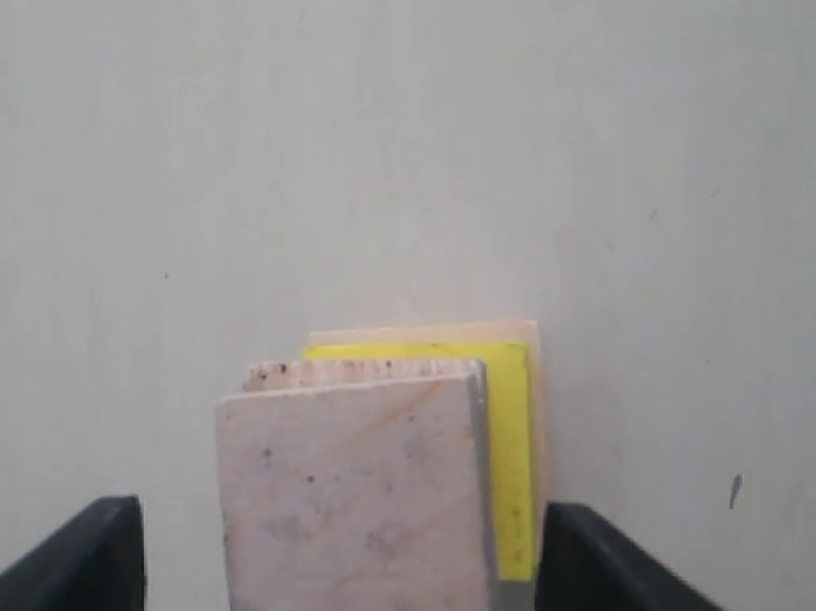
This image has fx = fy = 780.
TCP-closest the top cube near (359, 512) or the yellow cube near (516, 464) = top cube
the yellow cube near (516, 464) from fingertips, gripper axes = right 0.043 m, down 0.026 m, forward 0.076 m
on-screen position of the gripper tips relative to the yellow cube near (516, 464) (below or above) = below
